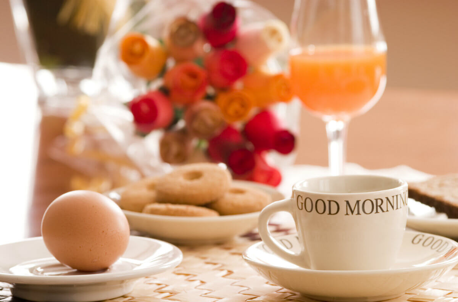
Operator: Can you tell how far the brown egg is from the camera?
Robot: ~55.5cm
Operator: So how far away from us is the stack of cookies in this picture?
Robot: ~66.8cm
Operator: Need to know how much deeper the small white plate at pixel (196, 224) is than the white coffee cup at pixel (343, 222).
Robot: ~11.3cm
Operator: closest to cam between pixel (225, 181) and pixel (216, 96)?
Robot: pixel (225, 181)
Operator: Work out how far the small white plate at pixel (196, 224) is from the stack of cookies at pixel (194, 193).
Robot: ~2.5cm
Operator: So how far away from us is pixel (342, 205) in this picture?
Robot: ~53.9cm
